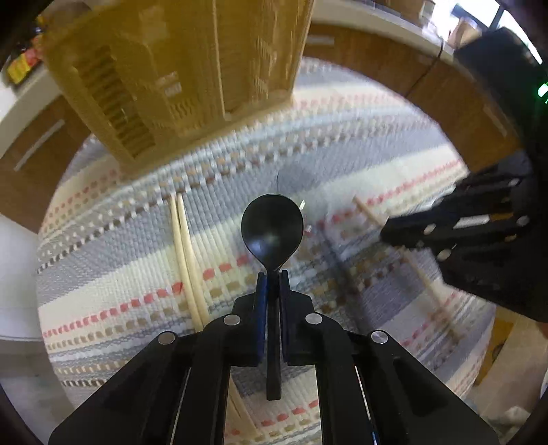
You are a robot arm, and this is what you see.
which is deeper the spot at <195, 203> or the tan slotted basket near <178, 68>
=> the spot at <195, 203>
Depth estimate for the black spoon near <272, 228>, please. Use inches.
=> 5.0 inches
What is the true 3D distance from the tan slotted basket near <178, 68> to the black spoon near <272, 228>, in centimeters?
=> 12.0 centimeters
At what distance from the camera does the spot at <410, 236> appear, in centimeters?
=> 13.8 centimeters
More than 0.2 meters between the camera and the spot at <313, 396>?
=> nope
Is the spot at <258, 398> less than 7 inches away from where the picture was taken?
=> yep
